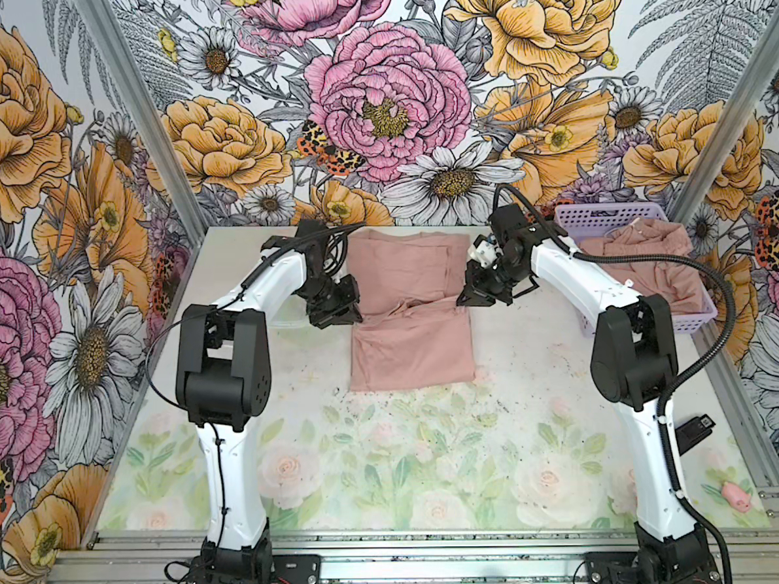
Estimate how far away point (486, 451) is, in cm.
89.0
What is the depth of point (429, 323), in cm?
98.9
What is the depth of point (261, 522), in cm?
67.1
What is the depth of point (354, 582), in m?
0.769
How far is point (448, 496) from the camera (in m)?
0.844
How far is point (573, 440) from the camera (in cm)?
90.1
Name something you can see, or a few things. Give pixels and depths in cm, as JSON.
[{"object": "aluminium front rail", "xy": [458, 581], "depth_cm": 77.1}]
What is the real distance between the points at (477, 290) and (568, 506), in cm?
39.3
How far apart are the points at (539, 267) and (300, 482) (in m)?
0.543
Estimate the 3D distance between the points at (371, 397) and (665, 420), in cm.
52.1
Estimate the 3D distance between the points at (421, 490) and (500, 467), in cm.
14.4
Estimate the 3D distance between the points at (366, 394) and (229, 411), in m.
0.413
